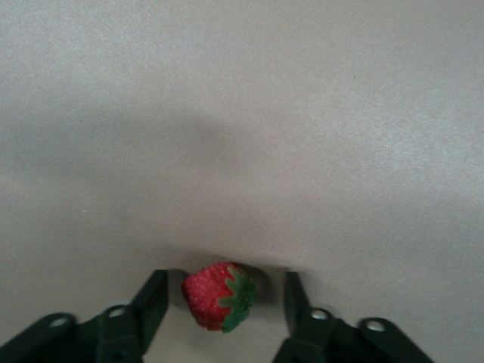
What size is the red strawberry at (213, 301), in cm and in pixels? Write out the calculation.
Actual size ≈ 3.3 cm
Opposite edges: (191, 312), (254, 282)
Size in the image = √((254 − 191)² + (312 − 282)²) = 70 px
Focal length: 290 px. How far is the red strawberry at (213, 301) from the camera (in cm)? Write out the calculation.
Depth = focal length × actual size ÷ size in the image = 290 × 3.3 ÷ 70 = 13.7 cm
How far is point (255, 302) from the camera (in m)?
0.156
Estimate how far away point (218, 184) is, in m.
0.146
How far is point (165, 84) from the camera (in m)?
0.139
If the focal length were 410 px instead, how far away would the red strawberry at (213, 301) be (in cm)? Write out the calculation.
Depth = focal length × actual size ÷ size in the image = 410 × 3.3 ÷ 70 = 19.3 cm
